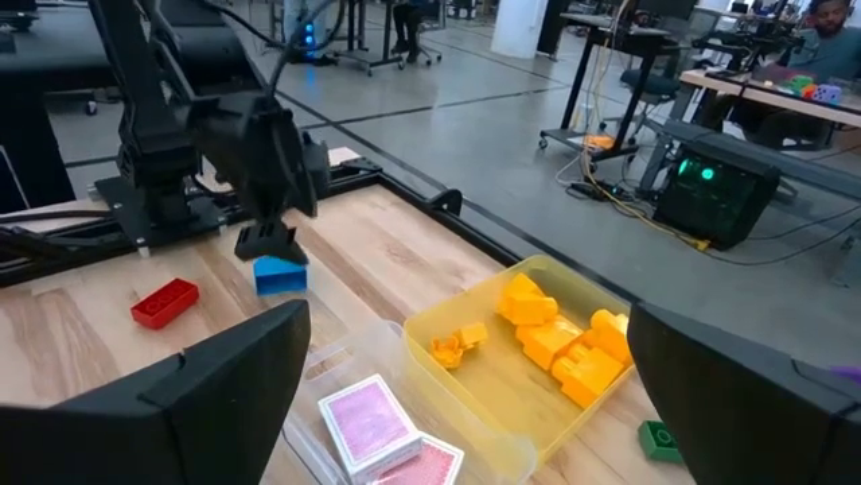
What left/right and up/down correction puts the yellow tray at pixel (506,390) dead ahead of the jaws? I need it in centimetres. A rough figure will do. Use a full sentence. Depth aside, aligning with the yellow tray at pixel (506,390) needs a move of 7 centimeters to the right and 27 centimeters down.
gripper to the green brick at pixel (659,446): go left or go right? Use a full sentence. The side of the gripper that the green brick at pixel (659,446) is on is the right.
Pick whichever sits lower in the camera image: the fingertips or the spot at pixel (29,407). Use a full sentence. The spot at pixel (29,407) is lower in the camera image.
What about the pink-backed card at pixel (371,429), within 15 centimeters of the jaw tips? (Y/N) N
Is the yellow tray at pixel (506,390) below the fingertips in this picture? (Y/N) Y.
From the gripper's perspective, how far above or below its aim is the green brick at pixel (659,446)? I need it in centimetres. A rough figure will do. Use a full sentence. The up/down move of the end effector in its own frame that lines it up with the green brick at pixel (659,446) is 28 centimeters down.
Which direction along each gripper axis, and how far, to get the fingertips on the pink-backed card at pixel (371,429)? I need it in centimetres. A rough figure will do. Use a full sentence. Measured from the fingertips in the gripper frame, the pink-backed card at pixel (371,429) lies 6 centimeters to the left, 23 centimeters down and 21 centimeters forward.
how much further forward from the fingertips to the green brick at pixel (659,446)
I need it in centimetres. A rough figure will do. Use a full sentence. Ignoring sideways offset, the green brick at pixel (659,446) is ahead of the fingertips along the gripper's axis by 24 centimeters.
